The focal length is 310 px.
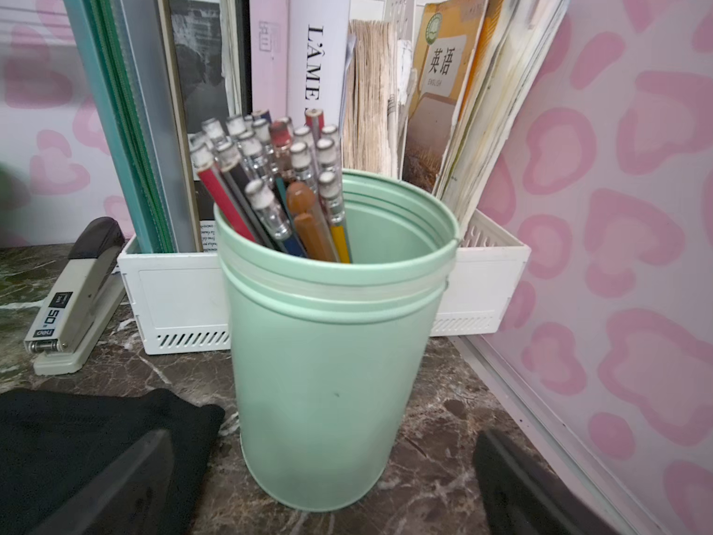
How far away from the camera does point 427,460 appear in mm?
219

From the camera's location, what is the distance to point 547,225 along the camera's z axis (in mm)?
331

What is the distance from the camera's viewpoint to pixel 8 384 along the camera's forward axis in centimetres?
20.7

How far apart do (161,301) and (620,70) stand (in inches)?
15.38

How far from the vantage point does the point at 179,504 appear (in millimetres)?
165

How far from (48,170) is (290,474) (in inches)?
18.06

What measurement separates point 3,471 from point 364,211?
0.263m

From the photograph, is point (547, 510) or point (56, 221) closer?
point (547, 510)

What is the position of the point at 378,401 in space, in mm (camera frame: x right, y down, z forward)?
(9, 56, 144)

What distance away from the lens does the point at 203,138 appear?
109mm

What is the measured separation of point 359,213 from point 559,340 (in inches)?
9.93

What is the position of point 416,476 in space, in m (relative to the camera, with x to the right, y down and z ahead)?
(0.038, 0.126, 0.210)

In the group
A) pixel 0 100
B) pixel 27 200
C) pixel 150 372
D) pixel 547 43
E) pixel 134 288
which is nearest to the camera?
pixel 134 288

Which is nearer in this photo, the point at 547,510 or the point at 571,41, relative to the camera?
the point at 547,510

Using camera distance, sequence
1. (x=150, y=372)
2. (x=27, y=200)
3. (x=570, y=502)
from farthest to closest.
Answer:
1. (x=27, y=200)
2. (x=150, y=372)
3. (x=570, y=502)

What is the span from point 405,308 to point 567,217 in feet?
0.878

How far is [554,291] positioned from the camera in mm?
330

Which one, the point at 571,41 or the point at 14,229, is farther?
the point at 14,229

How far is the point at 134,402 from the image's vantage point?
0.689 ft

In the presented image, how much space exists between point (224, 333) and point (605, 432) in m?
0.339

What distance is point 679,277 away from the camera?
9.86 inches

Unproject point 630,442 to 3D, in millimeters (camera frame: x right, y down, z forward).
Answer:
(221, 133, 285)

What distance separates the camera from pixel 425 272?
114 millimetres
